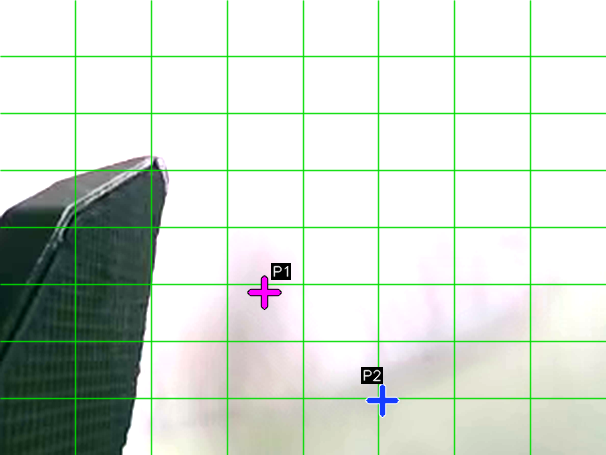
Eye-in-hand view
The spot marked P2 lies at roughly 15.7 centimeters from the camera.
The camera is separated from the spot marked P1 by 16.2 centimeters.
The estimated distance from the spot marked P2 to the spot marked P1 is 3.1 centimeters.
